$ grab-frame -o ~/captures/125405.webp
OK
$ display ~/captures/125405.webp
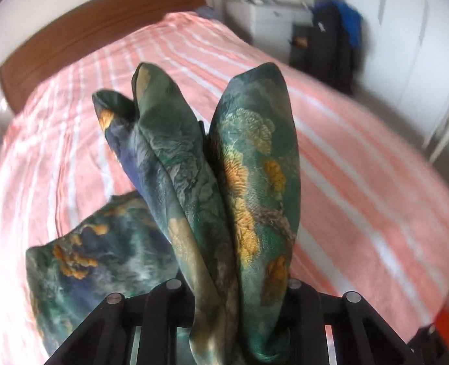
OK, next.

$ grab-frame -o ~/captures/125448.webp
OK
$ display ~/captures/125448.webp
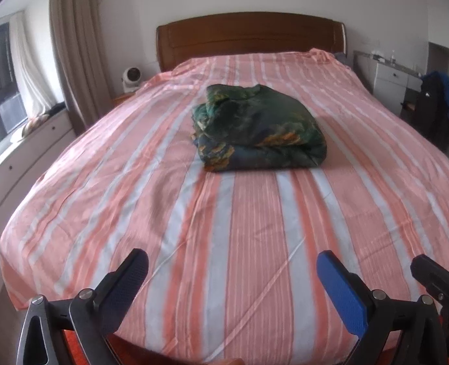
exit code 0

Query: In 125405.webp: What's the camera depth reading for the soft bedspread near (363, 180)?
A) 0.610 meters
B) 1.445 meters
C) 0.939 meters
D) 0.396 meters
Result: D)
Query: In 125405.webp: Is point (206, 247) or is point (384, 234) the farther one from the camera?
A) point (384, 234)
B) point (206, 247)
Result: A)
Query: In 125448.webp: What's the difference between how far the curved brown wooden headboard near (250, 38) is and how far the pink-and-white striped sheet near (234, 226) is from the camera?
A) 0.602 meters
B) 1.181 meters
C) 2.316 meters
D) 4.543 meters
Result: B)
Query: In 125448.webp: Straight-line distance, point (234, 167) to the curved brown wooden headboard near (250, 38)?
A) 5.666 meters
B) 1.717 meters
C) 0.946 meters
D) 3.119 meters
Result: B)
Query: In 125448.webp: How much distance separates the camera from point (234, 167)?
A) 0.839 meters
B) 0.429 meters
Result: B)
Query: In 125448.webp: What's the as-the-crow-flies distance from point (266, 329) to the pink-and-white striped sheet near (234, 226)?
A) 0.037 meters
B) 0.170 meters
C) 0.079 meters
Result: B)
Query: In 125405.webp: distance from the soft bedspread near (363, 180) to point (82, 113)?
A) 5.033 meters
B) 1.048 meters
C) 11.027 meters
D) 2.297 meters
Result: B)
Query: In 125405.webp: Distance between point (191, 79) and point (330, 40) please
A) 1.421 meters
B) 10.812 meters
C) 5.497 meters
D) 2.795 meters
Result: A)
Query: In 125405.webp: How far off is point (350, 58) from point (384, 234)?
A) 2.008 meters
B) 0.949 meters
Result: A)
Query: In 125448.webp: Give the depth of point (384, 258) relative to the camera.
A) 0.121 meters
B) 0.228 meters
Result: B)
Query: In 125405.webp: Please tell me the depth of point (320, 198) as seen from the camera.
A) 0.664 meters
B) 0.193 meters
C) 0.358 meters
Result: C)
